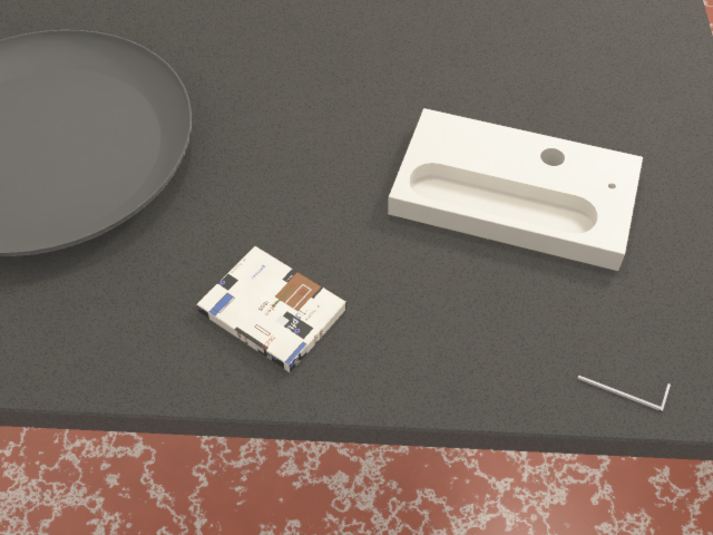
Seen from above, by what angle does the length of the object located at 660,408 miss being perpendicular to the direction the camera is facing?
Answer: 25 deg
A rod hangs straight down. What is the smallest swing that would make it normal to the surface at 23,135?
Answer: 0 deg
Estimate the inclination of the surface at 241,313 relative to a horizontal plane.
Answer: 0 deg
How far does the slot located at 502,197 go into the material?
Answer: 1.6 centimeters
